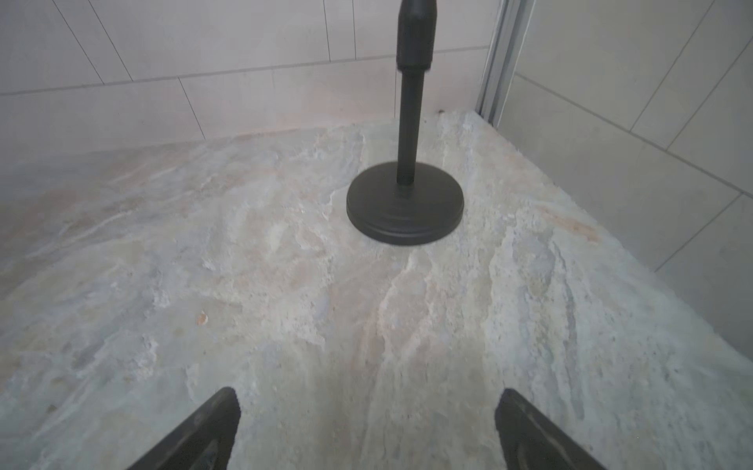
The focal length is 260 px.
1. How far are the gripper fingertips from the black stand @ column 404, row 203? A rough figure will do.
7 inches from the fingertips.
